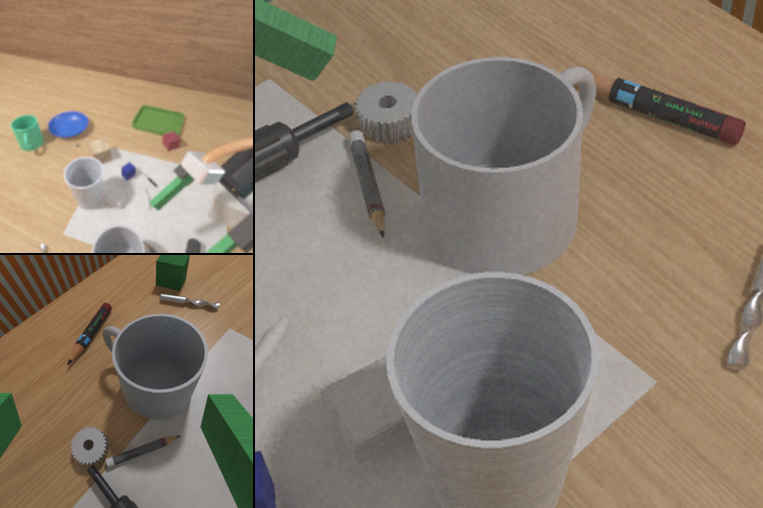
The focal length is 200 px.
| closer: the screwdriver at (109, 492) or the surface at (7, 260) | screwdriver at (109, 492) |
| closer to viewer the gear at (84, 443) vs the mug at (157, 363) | gear |
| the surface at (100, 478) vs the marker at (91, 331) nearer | surface at (100, 478) |
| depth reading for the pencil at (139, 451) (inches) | 9.0 |
